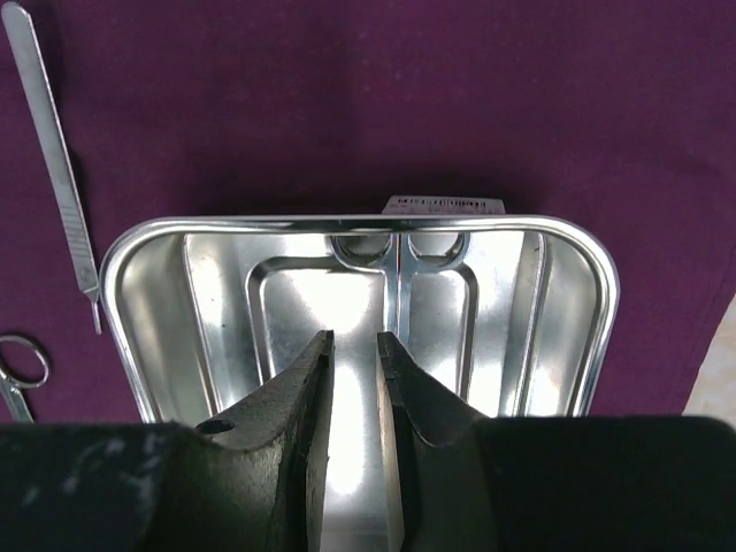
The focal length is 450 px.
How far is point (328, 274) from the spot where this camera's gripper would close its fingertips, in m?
0.043

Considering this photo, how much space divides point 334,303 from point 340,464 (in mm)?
95

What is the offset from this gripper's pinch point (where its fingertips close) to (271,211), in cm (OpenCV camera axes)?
(-3.3, -4.6, 2.2)

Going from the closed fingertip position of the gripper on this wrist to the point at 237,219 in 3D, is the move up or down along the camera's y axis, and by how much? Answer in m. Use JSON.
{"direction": "up", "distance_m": 0.038}

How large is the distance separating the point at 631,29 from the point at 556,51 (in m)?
0.023

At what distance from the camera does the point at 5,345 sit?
204 mm

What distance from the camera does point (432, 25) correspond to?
14.2 cm

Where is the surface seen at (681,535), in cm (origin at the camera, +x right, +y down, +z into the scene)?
(2.1, 1.7, 2.9)

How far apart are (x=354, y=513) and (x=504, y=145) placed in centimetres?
20.7

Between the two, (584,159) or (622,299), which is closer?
(584,159)

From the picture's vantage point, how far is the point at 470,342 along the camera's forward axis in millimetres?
195

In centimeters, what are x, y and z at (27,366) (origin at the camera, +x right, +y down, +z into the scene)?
(-16.0, 4.1, 20.9)

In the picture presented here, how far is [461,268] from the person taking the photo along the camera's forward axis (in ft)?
0.590

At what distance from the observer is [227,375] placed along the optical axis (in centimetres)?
20.7

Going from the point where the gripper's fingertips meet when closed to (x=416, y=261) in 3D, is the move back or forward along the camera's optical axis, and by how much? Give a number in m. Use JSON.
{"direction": "forward", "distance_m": 0.031}

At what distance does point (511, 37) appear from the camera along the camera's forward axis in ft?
0.467

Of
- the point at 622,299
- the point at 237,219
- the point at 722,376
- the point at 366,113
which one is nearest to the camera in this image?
the point at 237,219

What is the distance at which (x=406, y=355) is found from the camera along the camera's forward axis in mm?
120

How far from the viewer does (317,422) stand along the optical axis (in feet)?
0.324

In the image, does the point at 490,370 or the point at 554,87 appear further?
the point at 490,370

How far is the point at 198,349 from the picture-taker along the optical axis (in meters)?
0.197

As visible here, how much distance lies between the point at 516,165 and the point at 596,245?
0.046m

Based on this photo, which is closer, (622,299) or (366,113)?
(366,113)

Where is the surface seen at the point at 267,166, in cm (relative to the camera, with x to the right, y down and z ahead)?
(-3.6, -4.1, 16.3)

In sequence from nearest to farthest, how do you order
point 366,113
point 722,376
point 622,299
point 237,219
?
1. point 237,219
2. point 366,113
3. point 622,299
4. point 722,376

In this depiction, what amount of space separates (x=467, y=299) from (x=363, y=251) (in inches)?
1.86

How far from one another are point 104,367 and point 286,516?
0.186m
